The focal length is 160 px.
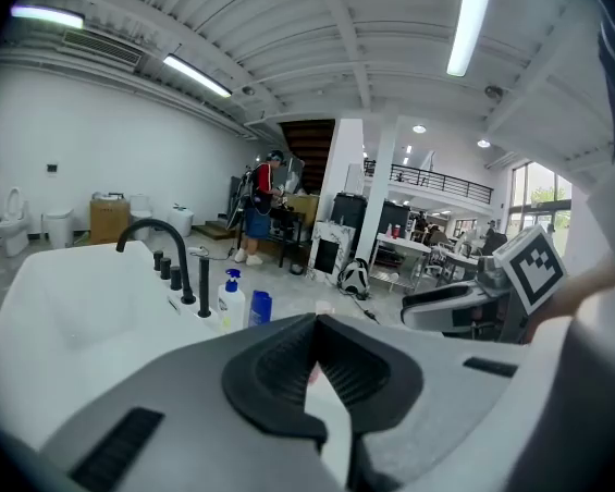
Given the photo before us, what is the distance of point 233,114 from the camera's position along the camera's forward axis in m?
2.99

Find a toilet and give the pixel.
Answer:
(12,222)

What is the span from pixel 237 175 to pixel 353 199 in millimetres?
3291

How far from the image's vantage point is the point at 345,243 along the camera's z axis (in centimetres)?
205.1

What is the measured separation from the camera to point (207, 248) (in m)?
2.57

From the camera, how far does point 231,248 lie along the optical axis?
259.9 cm

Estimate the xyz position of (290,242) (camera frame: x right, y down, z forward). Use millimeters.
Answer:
(-285, -61, 2669)

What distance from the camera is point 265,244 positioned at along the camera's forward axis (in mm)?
3140

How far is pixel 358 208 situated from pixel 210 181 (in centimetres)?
342.8

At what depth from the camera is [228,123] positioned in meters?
2.89

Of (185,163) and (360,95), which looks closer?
(360,95)

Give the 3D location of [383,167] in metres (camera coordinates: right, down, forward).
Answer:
(1.117, -1.161, 2.110)

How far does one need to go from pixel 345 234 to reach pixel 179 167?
3.51 metres

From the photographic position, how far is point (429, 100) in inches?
59.08

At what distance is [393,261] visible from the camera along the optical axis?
248.4cm

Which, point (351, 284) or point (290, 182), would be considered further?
point (290, 182)

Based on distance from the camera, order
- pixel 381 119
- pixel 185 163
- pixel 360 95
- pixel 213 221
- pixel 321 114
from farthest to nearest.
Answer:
1. pixel 213 221
2. pixel 185 163
3. pixel 321 114
4. pixel 381 119
5. pixel 360 95

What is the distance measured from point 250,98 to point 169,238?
304.7 cm
